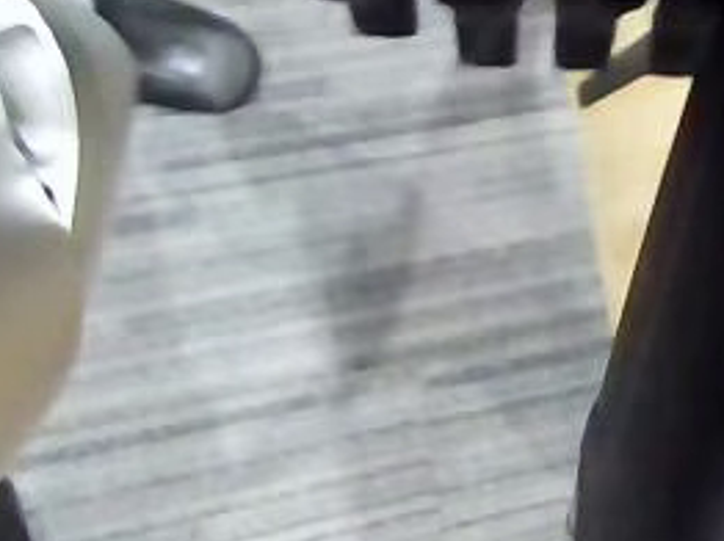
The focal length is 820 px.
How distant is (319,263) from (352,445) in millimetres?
134

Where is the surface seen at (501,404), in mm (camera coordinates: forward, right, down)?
(620, 102, 101)

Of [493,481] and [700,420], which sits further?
[493,481]

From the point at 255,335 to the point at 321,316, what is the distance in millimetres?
46

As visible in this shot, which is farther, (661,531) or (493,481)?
(493,481)

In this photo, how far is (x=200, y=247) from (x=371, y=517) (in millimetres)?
229

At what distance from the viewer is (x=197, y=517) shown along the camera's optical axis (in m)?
0.652

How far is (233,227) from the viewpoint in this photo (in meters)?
0.619

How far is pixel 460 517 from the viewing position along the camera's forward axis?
63.5 cm

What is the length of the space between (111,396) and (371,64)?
0.288 meters

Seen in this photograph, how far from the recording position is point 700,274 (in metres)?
0.053

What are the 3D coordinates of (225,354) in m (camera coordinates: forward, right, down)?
(0.634, -0.091, 0.058)

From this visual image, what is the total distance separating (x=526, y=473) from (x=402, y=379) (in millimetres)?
117

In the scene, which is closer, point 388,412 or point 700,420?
point 700,420

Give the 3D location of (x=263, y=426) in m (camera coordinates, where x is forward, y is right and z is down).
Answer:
(0.639, -0.064, 0.109)

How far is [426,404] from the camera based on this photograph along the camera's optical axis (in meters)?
0.626

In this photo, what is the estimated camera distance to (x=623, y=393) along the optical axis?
0.219 ft

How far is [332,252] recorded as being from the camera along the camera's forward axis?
61.5 centimetres

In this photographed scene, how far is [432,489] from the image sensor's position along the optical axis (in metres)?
0.634

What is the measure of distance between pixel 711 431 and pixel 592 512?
2.4cm

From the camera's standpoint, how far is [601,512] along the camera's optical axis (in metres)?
0.070
